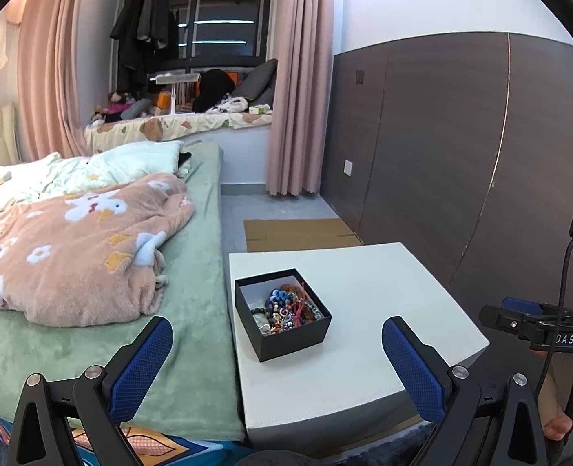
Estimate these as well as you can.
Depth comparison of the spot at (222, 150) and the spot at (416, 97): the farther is the spot at (222, 150).
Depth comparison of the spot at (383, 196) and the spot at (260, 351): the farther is the spot at (383, 196).
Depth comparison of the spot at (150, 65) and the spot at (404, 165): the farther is the spot at (150, 65).
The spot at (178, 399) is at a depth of 24.2 centimeters.
